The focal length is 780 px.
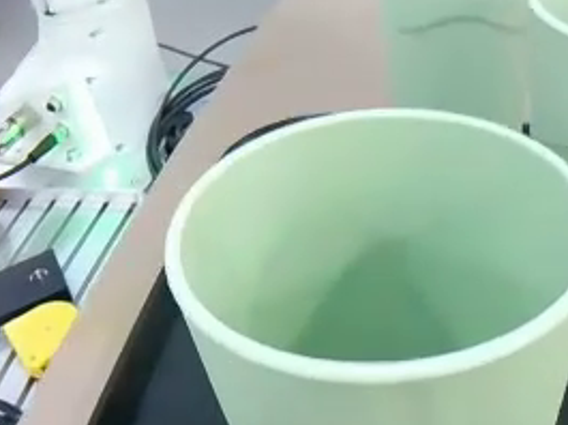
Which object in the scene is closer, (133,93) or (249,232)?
(249,232)

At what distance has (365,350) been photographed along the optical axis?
225 mm

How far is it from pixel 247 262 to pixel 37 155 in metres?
0.585

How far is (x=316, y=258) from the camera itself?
202 mm

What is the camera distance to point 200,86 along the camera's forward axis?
0.787 m

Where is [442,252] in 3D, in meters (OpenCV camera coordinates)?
(0.041, 0.010, 0.198)

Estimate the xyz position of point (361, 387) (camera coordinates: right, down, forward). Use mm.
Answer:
(12, 27, 119)

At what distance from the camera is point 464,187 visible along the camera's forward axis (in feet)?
0.605

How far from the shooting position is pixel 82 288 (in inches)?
25.05

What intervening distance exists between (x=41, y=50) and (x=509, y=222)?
64.3 cm

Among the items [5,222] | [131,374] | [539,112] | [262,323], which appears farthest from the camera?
[5,222]

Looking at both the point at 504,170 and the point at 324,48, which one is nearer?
the point at 504,170

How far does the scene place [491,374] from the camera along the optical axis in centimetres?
12.0

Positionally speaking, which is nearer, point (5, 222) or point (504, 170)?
point (504, 170)

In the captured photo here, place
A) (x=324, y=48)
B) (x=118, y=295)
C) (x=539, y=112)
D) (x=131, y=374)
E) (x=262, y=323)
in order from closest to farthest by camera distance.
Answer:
(x=262, y=323)
(x=539, y=112)
(x=131, y=374)
(x=118, y=295)
(x=324, y=48)

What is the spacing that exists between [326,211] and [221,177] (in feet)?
0.110

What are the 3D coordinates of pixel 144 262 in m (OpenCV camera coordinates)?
(-0.075, 0.026, 0.412)

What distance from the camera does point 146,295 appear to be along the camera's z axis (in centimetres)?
38.9

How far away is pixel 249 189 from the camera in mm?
181

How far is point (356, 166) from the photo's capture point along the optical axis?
7.46 inches

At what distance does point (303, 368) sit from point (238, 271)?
0.064 m

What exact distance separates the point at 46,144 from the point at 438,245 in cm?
60.2

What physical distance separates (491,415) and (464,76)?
254 millimetres
